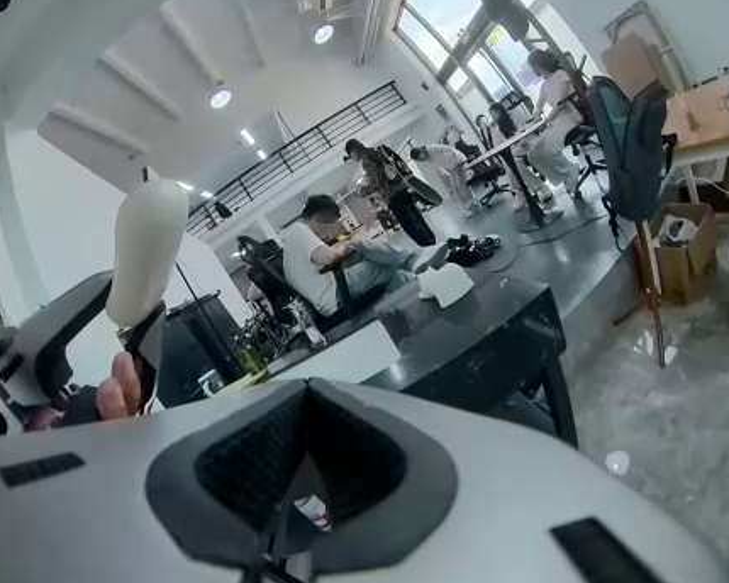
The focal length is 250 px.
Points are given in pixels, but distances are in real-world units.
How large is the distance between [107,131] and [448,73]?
8.40 meters

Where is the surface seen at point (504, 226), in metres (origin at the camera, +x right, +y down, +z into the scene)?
(1.493, -0.643, 2.590)

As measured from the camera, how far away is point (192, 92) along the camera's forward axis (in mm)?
4534

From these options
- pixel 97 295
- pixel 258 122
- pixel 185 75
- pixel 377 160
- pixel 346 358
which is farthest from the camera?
pixel 258 122

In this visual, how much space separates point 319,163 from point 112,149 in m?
5.82

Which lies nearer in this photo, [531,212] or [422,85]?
[531,212]

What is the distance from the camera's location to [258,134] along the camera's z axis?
606.6 centimetres

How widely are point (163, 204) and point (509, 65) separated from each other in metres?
5.94

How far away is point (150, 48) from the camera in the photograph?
2632mm

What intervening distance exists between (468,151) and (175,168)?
7937 mm

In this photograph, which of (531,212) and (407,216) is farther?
(407,216)

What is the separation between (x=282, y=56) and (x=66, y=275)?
24.854ft

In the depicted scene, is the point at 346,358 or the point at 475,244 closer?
the point at 346,358

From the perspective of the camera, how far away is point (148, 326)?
0.12m

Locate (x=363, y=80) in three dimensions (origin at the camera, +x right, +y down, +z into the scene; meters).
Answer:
(0.252, -5.974, 5.972)

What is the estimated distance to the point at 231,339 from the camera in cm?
227.2

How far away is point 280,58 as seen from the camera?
16.883ft

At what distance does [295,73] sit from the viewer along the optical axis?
5.48m

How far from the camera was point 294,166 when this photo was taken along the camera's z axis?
637.7 cm

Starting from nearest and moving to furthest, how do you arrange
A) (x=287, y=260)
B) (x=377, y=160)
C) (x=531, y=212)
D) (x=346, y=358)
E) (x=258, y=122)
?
(x=346, y=358)
(x=287, y=260)
(x=531, y=212)
(x=377, y=160)
(x=258, y=122)

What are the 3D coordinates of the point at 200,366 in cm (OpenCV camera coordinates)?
(-111.9, 57.0, 155.6)

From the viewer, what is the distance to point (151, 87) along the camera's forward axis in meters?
3.48

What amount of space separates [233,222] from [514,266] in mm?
6750
